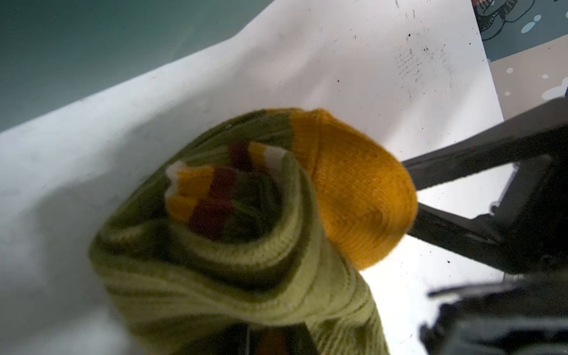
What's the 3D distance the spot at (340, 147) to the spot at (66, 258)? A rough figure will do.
roughly 4 inches
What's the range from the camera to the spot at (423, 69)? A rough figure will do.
roughly 10 inches
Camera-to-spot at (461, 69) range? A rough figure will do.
roughly 13 inches
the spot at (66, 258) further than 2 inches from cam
yes
